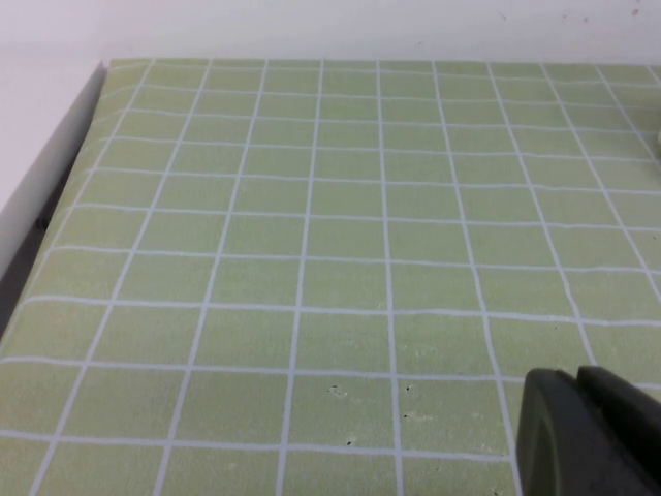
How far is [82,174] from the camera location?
0.479 meters

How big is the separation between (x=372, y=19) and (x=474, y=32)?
4.10 inches

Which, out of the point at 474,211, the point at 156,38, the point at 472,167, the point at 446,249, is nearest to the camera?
the point at 446,249

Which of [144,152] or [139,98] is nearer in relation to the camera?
[144,152]

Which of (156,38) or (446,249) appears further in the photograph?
(156,38)

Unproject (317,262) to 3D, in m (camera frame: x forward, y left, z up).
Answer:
(0.405, 0.006, -0.001)

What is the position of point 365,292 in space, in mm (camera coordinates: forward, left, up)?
(384, -23, -19)

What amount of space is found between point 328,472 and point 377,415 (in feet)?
0.131

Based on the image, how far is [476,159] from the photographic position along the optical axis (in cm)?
50.3

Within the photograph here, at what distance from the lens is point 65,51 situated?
0.635 m

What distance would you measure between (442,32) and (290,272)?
1.186ft

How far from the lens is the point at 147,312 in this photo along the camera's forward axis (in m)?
0.368

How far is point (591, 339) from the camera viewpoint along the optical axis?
0.361 meters

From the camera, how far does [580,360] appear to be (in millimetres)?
349

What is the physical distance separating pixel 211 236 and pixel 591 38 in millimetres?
459

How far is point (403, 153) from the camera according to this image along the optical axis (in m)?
0.508

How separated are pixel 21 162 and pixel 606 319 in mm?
425

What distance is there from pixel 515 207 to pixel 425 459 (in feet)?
0.736

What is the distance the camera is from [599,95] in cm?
59.2

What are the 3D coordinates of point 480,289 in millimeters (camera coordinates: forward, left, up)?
(389, -95, -17)

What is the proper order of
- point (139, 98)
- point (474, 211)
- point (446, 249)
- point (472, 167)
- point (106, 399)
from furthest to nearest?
point (139, 98) → point (472, 167) → point (474, 211) → point (446, 249) → point (106, 399)

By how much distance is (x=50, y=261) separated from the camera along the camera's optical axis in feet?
1.317

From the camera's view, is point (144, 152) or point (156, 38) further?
point (156, 38)
